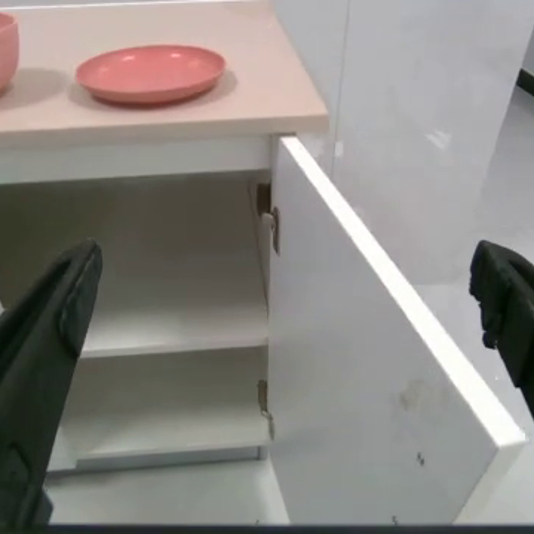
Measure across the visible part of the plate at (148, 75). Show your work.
Real size ≈ 16.2 cm
Opposite edges: (80, 83), (224, 67)
Apparent size = √((224 - 80)² + (83 - 67)²) = 145 px
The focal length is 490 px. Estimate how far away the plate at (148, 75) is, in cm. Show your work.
Distance = focal length · real size / apparent size = 490 · 16.2 / 145 = 54.7 cm
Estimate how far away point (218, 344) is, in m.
0.730
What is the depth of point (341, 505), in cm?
48.9
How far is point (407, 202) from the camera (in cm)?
132.8
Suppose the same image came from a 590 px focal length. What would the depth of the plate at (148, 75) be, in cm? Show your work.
Distance = focal length · real size / apparent size = 590 · 16.2 / 145 = 65.9 cm
